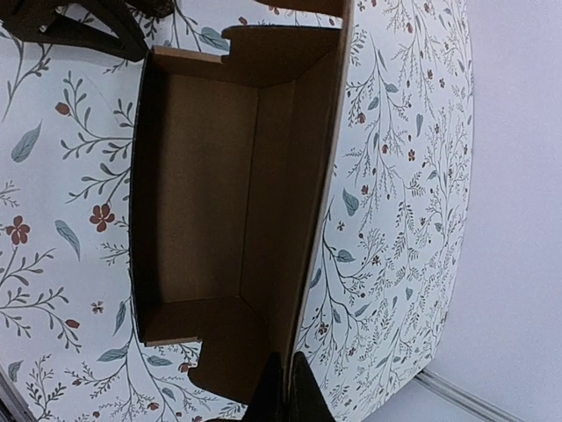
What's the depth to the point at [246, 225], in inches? 9.1in.
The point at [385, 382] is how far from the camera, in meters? 0.478m.
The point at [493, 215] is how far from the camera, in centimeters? 46.8cm.
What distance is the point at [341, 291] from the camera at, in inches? 13.1in.
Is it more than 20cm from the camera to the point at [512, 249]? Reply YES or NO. YES.
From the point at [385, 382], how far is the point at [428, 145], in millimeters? 428mm.
